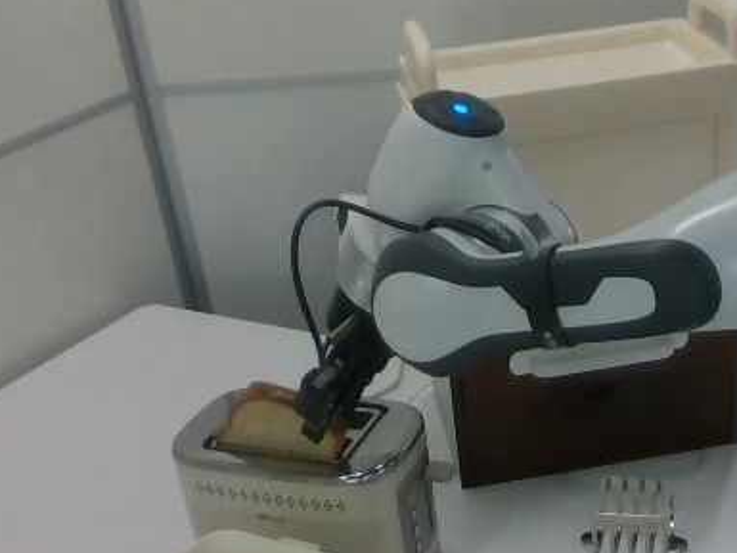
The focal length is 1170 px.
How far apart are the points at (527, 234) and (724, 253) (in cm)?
18.2
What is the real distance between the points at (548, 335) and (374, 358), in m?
0.27
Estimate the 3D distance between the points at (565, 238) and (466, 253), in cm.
10.8
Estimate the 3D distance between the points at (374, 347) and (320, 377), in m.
0.05
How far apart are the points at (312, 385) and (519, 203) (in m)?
0.25
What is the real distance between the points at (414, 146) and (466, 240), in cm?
8.9
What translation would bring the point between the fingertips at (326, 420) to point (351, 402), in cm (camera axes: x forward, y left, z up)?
0.6, -2.3, 1.6
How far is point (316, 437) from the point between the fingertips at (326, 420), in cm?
3.1
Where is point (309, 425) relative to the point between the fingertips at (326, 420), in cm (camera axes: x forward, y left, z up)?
-4.1, 1.0, -0.6
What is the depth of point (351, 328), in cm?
96.7
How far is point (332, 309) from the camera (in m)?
0.98
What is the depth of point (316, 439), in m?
1.07
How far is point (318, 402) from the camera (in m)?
0.99
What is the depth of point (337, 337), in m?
0.98
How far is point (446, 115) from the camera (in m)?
0.84
